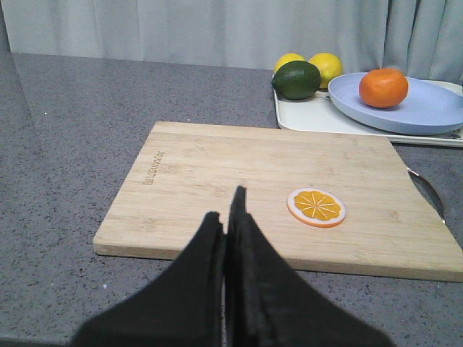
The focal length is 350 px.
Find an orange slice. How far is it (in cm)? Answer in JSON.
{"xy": [314, 206], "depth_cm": 35.7}
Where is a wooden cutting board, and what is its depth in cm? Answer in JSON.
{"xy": [189, 169], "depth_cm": 40.9}
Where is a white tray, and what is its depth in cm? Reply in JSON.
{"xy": [315, 115], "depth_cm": 59.0}
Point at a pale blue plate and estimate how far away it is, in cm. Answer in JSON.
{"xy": [431, 108], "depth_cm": 62.2}
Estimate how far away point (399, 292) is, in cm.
29.8
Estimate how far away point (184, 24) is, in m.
0.751
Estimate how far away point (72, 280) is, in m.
0.293
